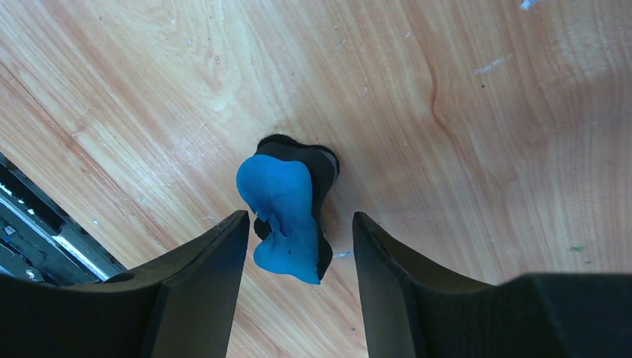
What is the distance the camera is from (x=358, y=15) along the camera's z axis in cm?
10.8

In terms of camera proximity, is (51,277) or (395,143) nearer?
(395,143)

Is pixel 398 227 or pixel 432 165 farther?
pixel 398 227

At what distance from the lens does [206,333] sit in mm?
92

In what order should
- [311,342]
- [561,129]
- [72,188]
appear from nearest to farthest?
1. [561,129]
2. [72,188]
3. [311,342]

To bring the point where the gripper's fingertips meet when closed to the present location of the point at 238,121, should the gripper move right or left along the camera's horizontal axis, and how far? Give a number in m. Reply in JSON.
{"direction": "left", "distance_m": 0.028}

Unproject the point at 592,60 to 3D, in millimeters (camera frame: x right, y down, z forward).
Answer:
(86, -36, 98)

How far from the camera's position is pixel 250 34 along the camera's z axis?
122 millimetres

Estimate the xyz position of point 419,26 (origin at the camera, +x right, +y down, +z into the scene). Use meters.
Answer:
(0.035, -0.050, 0.105)

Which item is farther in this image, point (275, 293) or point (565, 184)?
point (275, 293)

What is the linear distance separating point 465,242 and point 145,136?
0.167 metres

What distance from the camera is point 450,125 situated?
0.121 metres

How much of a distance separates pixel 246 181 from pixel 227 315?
5.0 cm

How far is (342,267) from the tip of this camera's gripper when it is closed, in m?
0.053

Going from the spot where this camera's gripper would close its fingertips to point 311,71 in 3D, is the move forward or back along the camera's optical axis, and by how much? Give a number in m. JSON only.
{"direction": "back", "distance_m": 0.025}

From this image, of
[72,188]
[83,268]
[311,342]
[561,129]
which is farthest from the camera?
[83,268]

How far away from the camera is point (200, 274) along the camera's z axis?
0.086 meters

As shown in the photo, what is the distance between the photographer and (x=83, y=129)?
173 mm

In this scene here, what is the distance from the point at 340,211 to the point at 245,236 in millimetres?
47

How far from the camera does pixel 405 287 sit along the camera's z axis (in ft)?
0.236

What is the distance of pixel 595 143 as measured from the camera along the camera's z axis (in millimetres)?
111

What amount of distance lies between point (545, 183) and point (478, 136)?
3.3 cm

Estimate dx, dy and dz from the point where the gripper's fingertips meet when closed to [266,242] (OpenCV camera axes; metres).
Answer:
(-0.017, 0.013, 0.008)

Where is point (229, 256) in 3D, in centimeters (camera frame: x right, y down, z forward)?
(-3.0, 2.9, 11.5)

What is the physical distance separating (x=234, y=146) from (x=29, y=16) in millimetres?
106

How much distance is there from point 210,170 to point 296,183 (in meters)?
0.063

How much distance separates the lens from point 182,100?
14.6 cm
